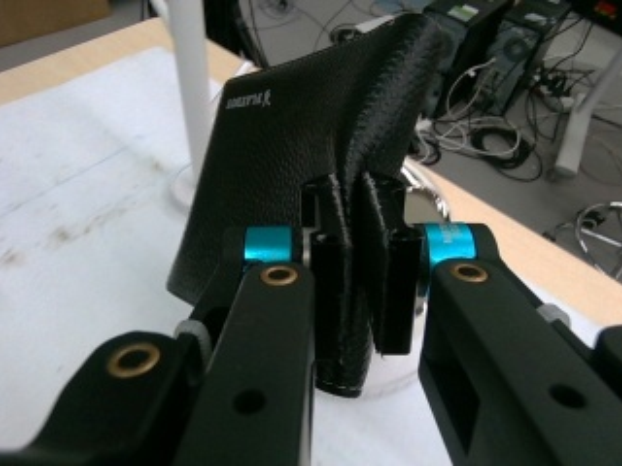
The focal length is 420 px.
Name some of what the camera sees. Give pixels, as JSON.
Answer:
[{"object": "wallet", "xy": [311, 166]}]

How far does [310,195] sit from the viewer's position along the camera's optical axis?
11.1 centimetres

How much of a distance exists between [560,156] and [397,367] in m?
1.392

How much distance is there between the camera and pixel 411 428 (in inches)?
10.39

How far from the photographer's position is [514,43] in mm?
1408

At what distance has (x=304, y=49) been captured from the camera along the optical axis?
186.0 cm

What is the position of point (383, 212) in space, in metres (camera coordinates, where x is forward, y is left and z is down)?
(0.095, -0.016, -0.005)

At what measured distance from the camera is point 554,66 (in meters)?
1.798

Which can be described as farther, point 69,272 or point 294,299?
point 69,272

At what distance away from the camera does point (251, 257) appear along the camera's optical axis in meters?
0.091

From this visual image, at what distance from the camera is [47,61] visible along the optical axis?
19.63 inches

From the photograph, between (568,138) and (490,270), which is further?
(568,138)

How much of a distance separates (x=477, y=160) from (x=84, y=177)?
1334 mm

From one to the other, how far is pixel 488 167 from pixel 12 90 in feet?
4.401

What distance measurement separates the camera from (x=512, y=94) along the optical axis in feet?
4.990

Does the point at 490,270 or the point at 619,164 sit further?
the point at 619,164

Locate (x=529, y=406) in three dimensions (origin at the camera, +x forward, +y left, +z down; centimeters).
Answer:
(4.9, -2.5, 2.0)

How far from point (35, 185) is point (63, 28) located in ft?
5.529
